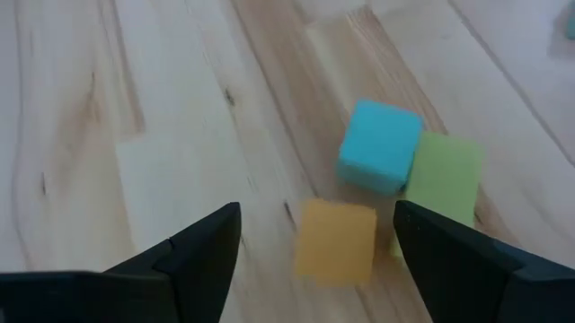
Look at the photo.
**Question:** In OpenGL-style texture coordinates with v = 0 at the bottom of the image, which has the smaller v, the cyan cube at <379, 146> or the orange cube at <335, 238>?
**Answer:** the orange cube

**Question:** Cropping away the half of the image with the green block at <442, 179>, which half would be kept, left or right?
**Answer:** left

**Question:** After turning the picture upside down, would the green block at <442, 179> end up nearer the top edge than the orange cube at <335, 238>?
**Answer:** no

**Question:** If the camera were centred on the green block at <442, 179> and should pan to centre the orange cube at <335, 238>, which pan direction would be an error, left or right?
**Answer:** right

